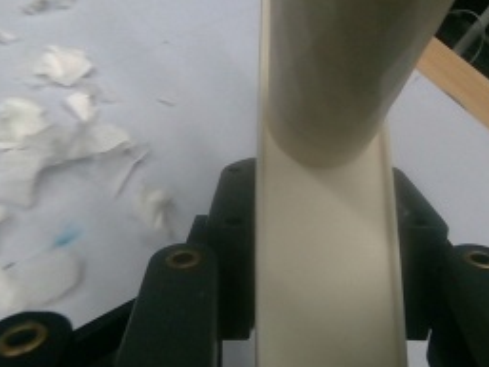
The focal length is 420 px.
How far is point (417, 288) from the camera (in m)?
0.079
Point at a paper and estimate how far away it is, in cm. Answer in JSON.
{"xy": [63, 65], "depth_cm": 22.7}
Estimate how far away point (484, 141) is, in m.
0.304
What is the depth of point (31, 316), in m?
0.062
